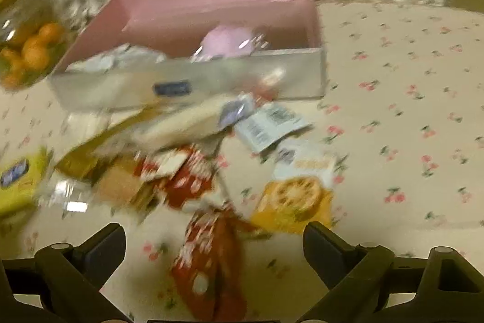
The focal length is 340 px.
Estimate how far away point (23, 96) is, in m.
0.394
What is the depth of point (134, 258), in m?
0.210
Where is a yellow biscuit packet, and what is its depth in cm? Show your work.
Position in the image: (296, 198)
Opposite edges: (272, 180), (331, 202)
Apparent size = √((331 - 272)² + (202 - 180)²) = 63 px
Real size ≈ 4.0 cm
Distance from the camera = focal length · real size / apparent size = 340 · 4.0 / 63 = 21.6 cm
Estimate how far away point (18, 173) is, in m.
0.265
